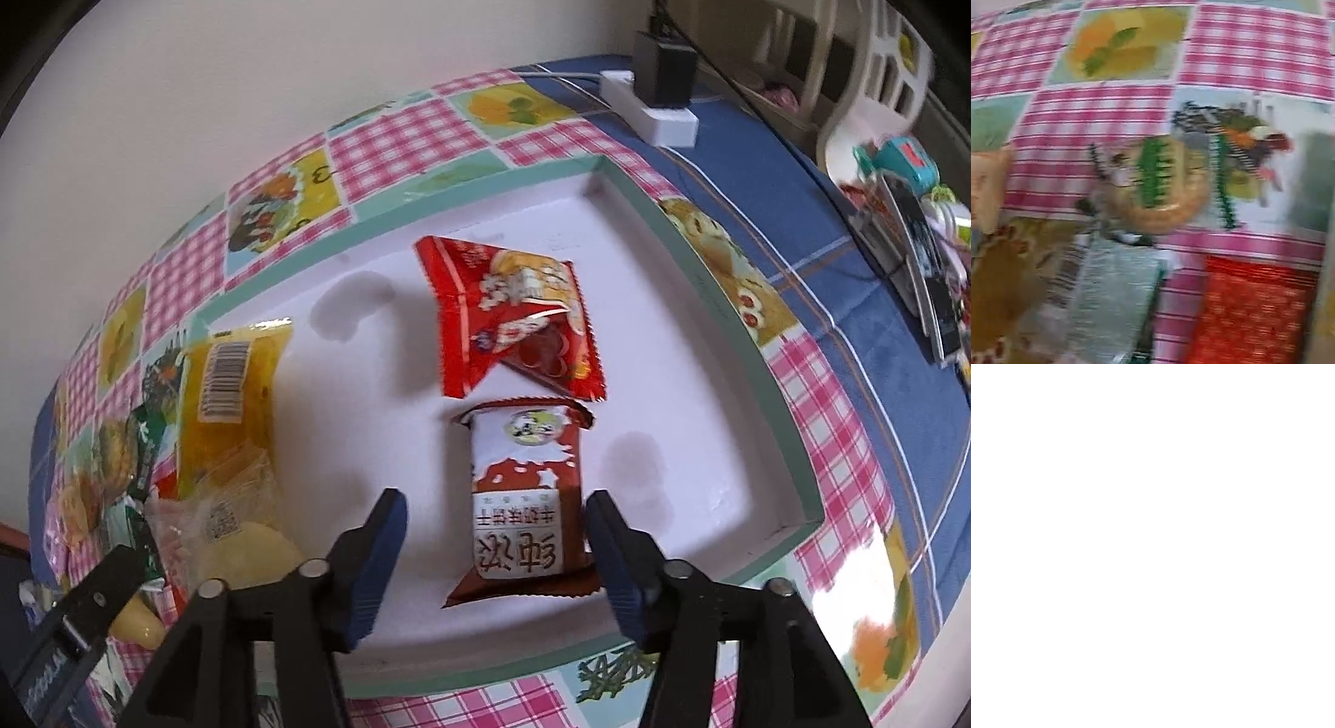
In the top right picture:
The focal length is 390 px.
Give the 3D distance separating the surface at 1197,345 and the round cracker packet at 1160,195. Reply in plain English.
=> I get 7.5 cm.
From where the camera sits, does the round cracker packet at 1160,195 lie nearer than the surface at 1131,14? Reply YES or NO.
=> YES.
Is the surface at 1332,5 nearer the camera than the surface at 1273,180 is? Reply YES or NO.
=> NO.
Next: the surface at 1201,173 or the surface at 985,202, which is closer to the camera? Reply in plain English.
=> It's the surface at 1201,173.
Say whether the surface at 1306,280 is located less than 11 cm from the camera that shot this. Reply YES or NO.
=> NO.
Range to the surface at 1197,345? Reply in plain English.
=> The depth is 17.2 cm.
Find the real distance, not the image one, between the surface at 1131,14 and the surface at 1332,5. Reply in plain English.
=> They're about 20.6 cm apart.
